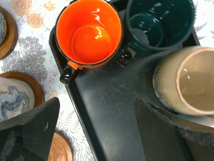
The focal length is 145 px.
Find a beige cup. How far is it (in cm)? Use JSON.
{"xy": [201, 79], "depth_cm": 23.0}
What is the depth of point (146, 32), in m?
0.27
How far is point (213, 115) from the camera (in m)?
0.19
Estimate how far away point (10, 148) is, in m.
0.07
